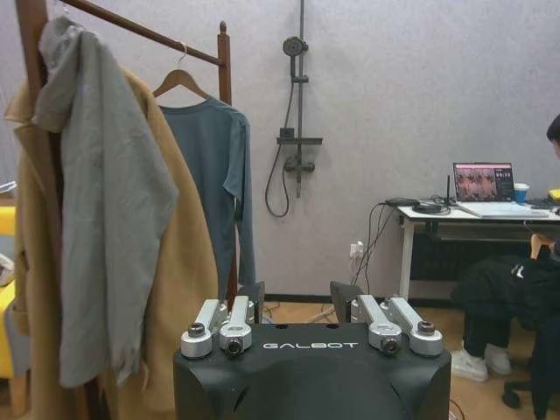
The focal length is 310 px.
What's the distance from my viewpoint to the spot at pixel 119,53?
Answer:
About 1.75 m
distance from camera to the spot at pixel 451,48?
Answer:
About 1.62 m
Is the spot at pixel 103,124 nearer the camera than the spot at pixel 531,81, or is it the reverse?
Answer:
The spot at pixel 103,124
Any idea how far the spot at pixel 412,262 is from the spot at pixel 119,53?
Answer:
About 2.05 m
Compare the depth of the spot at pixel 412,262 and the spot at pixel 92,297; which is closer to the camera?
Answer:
The spot at pixel 92,297
